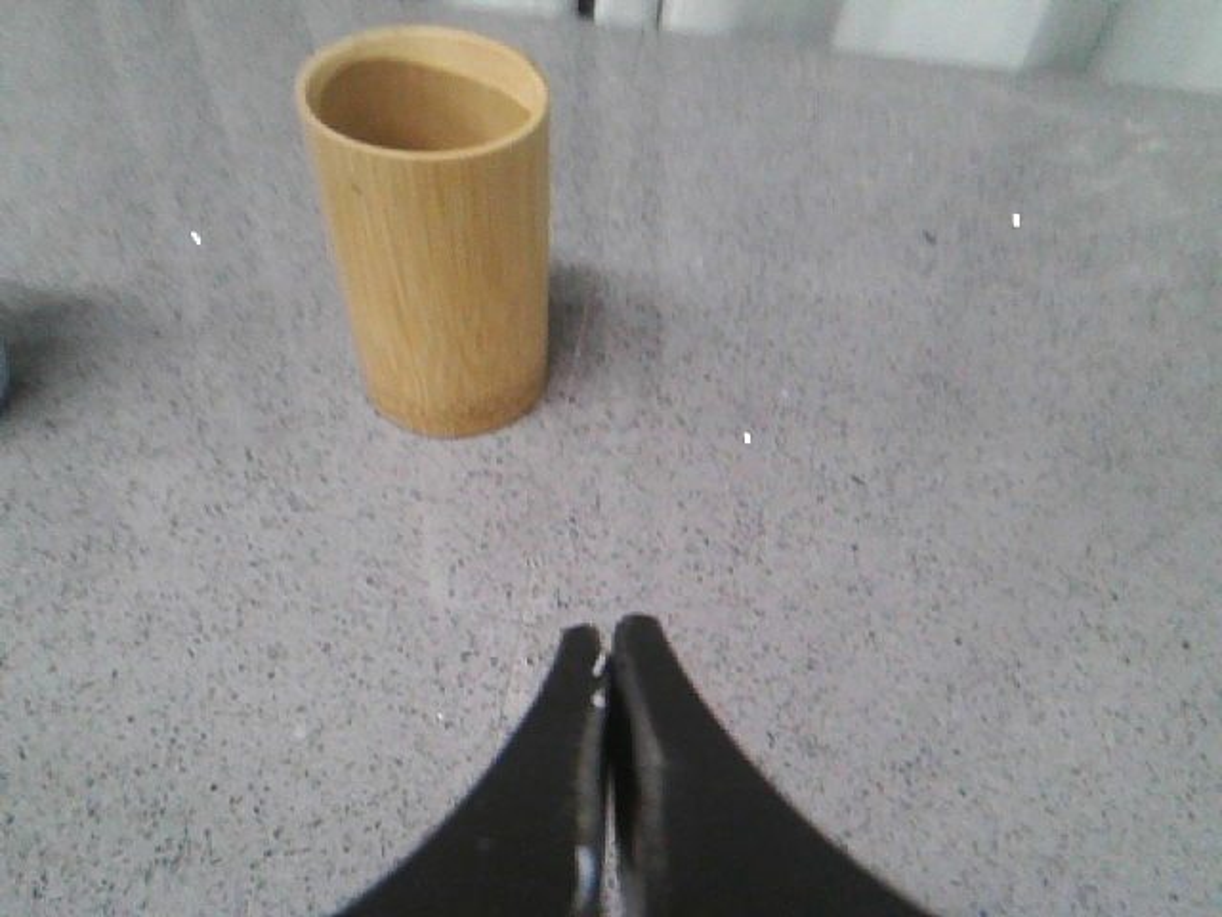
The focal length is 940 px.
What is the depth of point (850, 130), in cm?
55.7
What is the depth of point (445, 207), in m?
0.294
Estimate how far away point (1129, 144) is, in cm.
56.4
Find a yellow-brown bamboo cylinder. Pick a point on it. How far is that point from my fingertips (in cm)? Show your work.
Where the fingertips would meet: at (628, 694), depth ~ 11.7 cm
Yellow-brown bamboo cylinder: at (422, 115), depth ~ 34.3 cm
Ahead = object depth - fingertip depth = 34.3 - 11.7 = 22.6 cm
Right of the fingertips ~ -6.9 cm
Down from the fingertips ~ -14.8 cm
Distance = sqrt(ahead**2 + right**2 + down**2) = sqrt(22.6**2 + (-6.9)**2 + (-14.8)**2) = 27.9 cm
